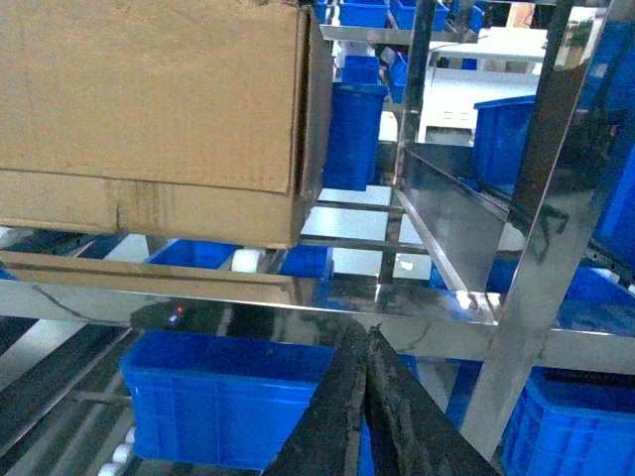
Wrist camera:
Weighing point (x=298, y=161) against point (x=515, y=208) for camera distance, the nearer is point (x=515, y=208).
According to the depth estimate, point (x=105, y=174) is 33.2 centimetres from the camera.
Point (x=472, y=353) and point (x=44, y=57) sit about 39.6 centimetres from each other.
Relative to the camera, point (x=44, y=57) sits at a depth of 30.6 centimetres.
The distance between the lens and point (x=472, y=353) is 29.1 centimetres.
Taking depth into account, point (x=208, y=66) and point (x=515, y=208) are 24.8 centimetres apart.
